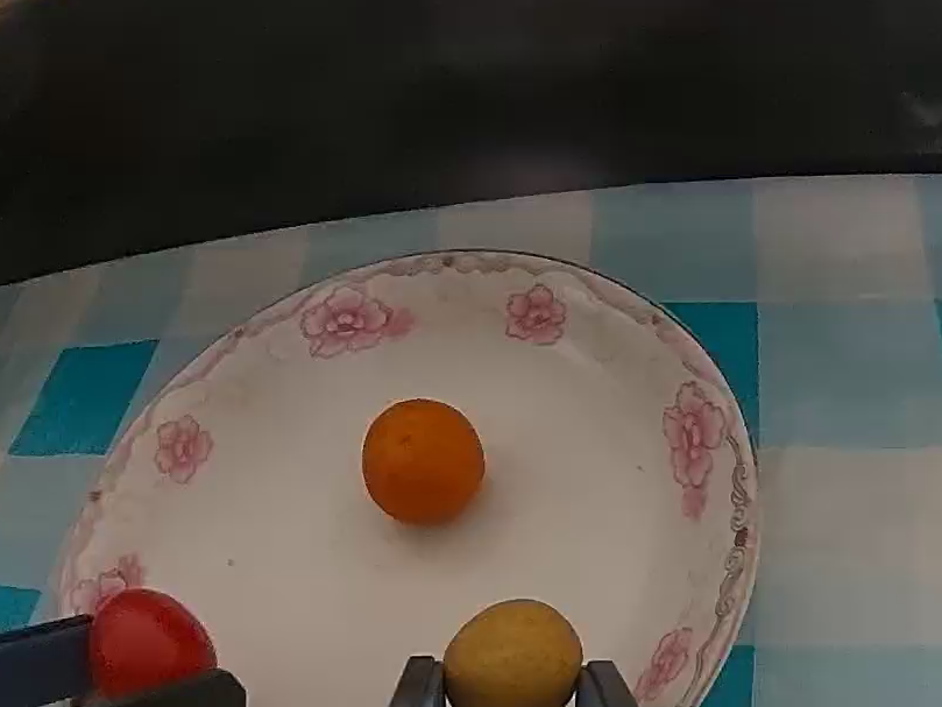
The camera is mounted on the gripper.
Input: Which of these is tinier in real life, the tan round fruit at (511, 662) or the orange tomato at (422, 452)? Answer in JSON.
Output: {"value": "tan round fruit"}
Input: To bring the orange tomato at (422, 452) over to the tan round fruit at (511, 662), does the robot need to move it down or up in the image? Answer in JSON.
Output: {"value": "down"}
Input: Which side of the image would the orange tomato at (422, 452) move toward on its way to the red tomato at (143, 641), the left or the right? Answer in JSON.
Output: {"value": "left"}
